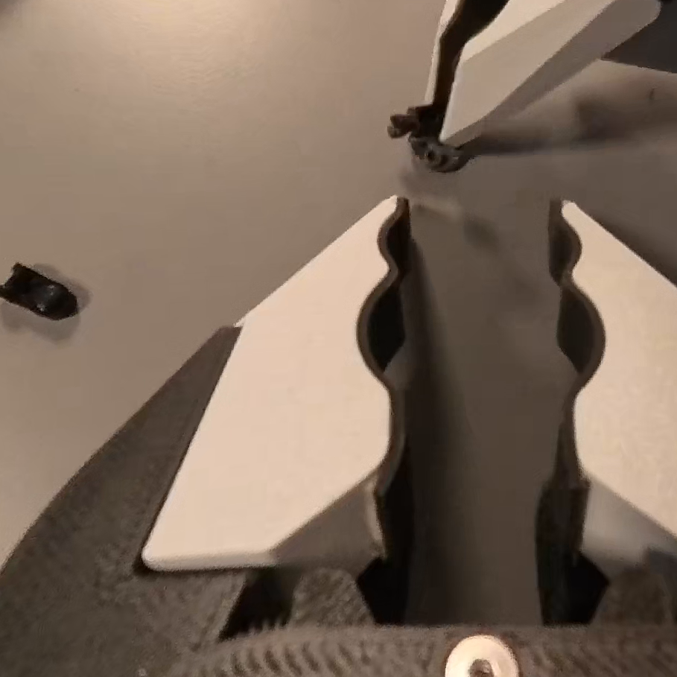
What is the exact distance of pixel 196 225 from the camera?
0.156 metres

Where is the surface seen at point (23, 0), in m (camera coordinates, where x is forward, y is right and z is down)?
(0.169, -0.077, -0.088)

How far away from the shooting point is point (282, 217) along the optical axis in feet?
0.513

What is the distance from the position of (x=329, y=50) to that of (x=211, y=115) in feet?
0.124

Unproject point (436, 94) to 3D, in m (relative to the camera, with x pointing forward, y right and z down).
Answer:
(0.149, 0.026, -0.064)

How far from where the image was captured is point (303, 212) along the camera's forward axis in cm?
15.7

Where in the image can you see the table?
[176, 48]

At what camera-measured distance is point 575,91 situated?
16.5cm

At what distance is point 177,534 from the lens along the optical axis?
0.074 m

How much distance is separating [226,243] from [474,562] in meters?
0.095

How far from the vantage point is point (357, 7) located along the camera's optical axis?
17.1 cm

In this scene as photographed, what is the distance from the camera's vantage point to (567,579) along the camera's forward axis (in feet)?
0.445

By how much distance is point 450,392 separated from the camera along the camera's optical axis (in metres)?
0.146
